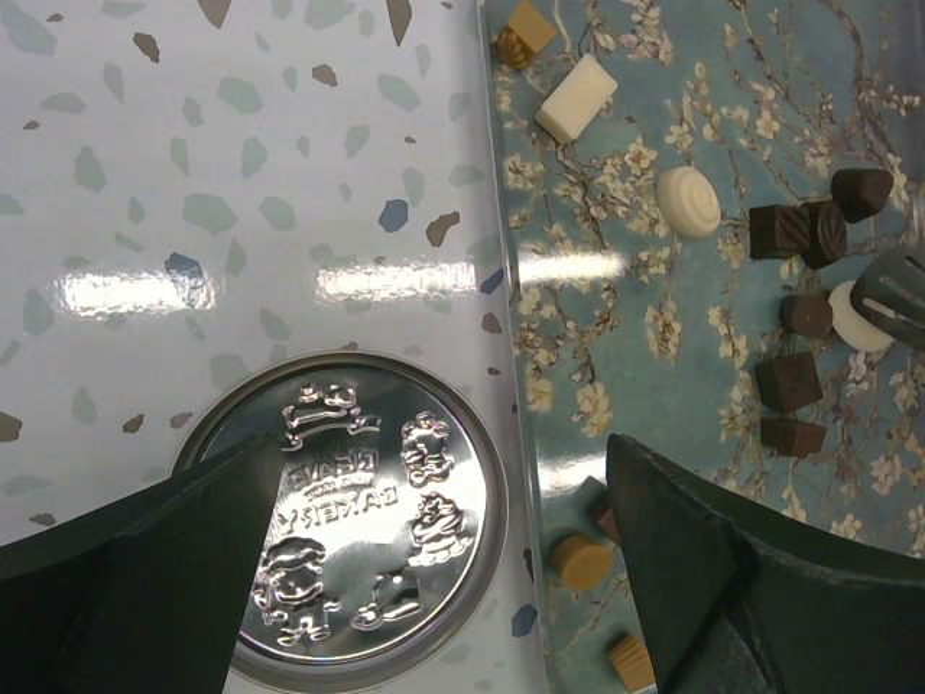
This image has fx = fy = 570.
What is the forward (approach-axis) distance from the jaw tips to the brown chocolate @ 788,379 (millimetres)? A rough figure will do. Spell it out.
ninety-six millimetres
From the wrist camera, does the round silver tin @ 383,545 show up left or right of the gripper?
left
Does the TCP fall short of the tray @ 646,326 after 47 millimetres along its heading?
yes
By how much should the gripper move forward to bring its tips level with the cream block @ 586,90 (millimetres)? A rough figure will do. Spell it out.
one hundred seventy-four millimetres
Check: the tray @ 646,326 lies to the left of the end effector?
no
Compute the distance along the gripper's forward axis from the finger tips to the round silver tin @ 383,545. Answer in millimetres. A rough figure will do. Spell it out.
nineteen millimetres
